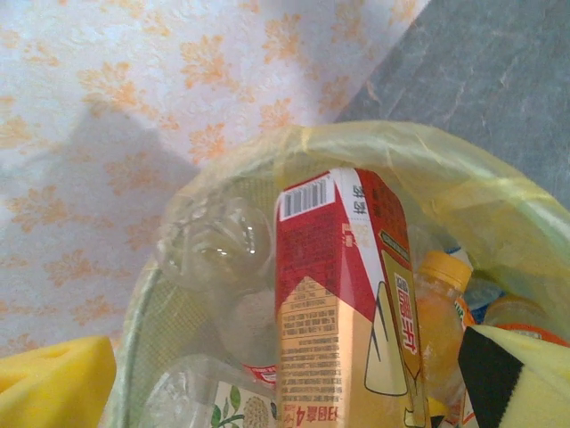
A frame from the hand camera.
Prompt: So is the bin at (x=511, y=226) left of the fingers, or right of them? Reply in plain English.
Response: Relative to my fingers, the bin at (x=511, y=226) is on my right.

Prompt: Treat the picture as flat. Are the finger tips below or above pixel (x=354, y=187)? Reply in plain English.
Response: The finger tips appear below pixel (x=354, y=187) in the picture.

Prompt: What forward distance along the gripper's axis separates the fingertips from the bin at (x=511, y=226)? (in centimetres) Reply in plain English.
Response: The forward offset of the bin at (x=511, y=226) from the gripper's fingertips along the gripper's pointing direction is 4.9 cm.

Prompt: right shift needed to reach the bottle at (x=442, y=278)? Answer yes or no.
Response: Yes

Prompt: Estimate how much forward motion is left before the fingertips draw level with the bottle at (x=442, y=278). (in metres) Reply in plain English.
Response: Along the tool axis, the bottle at (x=442, y=278) sits beyond the tool tip by 0.106 m.

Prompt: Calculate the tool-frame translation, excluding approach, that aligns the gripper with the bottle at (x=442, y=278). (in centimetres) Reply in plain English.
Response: Aligning the claw with the bottle at (x=442, y=278) in the gripper's frame takes 9.5 cm to the right and 5.5 cm down.

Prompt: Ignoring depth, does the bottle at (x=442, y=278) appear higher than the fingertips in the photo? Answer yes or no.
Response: Yes.

